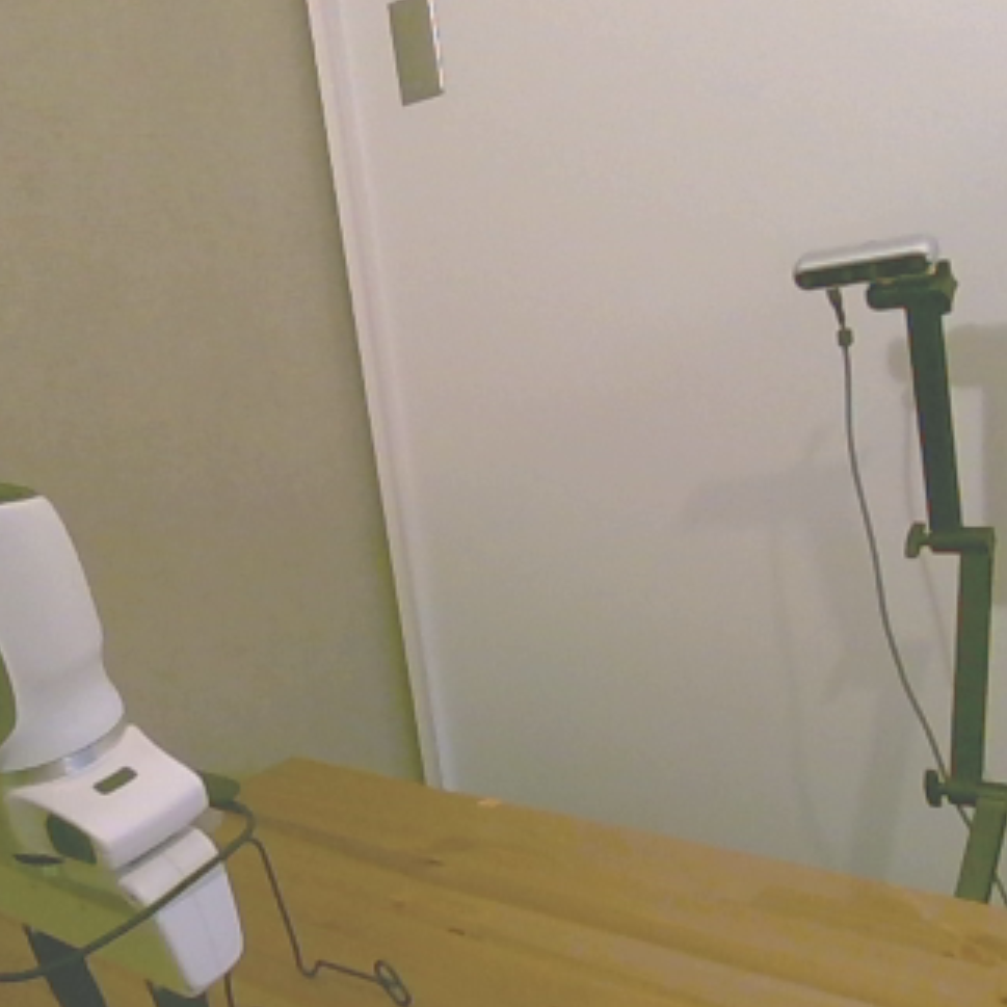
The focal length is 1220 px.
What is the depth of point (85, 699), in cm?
60.0
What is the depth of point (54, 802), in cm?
58.6
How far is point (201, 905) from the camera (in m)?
0.596
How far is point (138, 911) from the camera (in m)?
0.606
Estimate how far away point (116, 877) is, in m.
0.583
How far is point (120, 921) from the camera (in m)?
0.617
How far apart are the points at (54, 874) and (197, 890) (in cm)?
10.3
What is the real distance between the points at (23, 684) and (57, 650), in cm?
2.2
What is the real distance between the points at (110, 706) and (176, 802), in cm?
6.3
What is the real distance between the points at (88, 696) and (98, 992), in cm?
22.0
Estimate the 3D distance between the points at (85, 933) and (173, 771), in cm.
11.1
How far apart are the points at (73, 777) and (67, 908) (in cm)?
9.5
